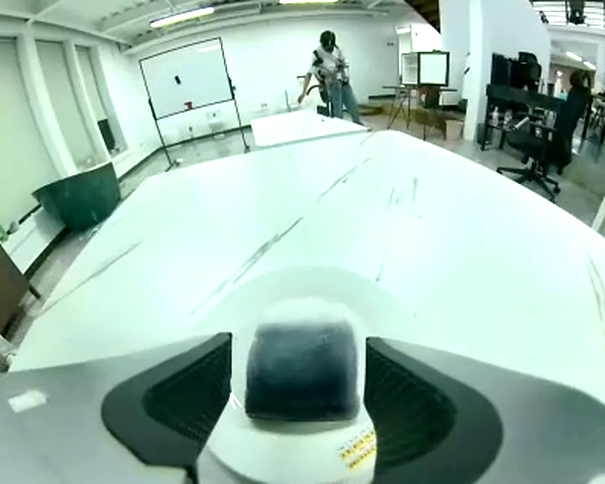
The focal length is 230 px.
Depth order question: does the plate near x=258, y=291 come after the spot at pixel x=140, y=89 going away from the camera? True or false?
false

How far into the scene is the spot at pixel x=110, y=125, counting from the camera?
about 3.4 m

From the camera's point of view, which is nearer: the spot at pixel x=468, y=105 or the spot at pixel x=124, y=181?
the spot at pixel x=468, y=105

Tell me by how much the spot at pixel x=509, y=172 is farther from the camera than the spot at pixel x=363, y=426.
about 1.8 m

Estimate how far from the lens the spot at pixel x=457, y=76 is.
about 2.9 m

